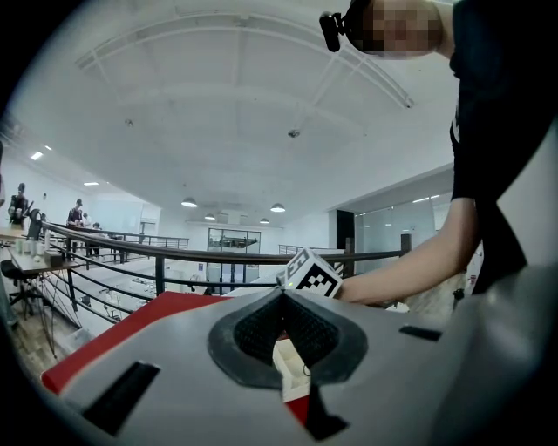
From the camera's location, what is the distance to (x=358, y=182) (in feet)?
8.87

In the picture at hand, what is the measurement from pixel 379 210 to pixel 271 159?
13.292ft

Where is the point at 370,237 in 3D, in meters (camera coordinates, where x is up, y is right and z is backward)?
(-0.524, 3.295, -4.305)

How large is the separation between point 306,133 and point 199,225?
640.2 centimetres

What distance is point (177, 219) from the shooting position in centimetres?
564.4

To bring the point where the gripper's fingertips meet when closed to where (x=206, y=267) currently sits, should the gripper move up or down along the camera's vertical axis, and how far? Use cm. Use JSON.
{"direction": "down", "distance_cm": 269.5}

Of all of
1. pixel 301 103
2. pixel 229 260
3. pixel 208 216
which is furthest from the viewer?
pixel 208 216

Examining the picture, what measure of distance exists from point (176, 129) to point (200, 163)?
1.54 metres

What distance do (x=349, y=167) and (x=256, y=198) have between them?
453.9 cm

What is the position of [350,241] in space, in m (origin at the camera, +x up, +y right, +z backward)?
(-0.453, 1.687, -2.976)

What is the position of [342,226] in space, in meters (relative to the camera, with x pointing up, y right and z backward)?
(-0.133, 2.187, -4.434)

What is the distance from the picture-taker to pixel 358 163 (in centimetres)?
266.2

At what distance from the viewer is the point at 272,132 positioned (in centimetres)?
281.4

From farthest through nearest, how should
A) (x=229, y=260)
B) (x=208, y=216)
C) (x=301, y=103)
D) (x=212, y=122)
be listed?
1. (x=208, y=216)
2. (x=212, y=122)
3. (x=301, y=103)
4. (x=229, y=260)

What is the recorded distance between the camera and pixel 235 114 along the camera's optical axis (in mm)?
2267

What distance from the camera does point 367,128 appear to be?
7.516 feet

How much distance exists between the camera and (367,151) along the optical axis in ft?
7.84

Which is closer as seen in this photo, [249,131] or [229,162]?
[249,131]

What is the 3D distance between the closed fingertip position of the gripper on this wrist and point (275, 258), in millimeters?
924

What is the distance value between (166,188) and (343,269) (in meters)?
6.96

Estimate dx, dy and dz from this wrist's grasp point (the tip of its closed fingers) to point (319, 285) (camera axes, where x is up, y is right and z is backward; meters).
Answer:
(-0.038, 0.049, -0.070)

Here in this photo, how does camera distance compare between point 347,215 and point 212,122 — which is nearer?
point 212,122

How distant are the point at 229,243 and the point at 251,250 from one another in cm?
121.2

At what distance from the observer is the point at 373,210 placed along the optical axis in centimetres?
418.5

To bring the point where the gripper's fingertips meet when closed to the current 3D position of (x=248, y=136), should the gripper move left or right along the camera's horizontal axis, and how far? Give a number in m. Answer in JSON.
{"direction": "left", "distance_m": 0.832}

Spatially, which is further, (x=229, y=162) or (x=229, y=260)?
(x=229, y=162)

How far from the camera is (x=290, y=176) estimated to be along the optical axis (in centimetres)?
474.2
